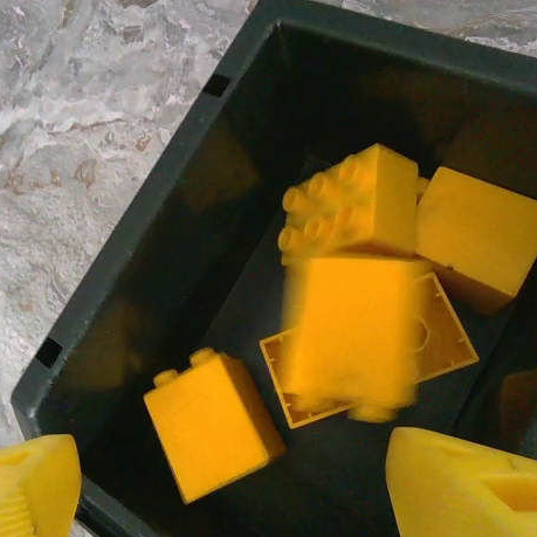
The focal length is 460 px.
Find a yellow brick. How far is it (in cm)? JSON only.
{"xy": [218, 435], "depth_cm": 15.0}
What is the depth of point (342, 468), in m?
0.17
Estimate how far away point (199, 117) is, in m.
0.13
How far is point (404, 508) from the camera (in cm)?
8.6
